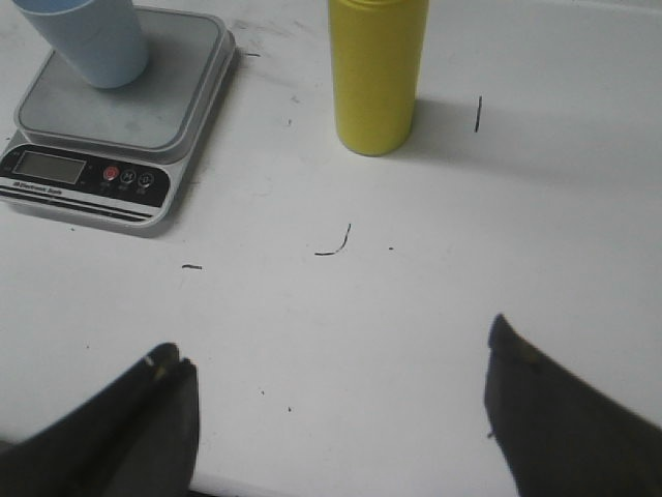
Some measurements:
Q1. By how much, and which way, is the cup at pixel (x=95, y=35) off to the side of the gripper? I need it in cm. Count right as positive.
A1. -16.4

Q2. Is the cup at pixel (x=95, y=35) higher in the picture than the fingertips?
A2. yes

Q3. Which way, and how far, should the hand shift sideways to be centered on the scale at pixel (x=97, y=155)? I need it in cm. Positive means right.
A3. -18.4

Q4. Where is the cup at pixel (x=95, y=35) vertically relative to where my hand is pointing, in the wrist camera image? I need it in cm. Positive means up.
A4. 7.6

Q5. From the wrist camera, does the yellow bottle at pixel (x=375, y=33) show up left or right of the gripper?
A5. right

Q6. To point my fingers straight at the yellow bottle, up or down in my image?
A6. up

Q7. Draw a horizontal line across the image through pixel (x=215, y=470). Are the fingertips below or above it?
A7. above

